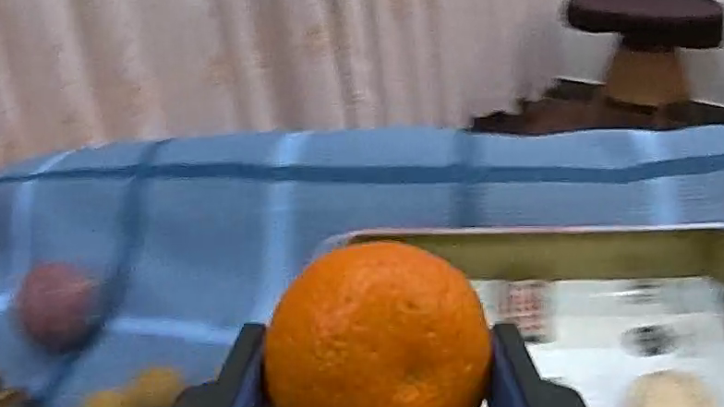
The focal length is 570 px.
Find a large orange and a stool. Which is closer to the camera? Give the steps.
Large orange: pixel (379, 337), depth ≈ 9.8 cm
Stool: pixel (656, 24), depth ≈ 165.0 cm
Depths: 9.8 < 165.0
Closer: large orange
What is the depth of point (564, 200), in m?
0.282
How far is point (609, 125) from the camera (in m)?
1.960
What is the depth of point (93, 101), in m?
1.007
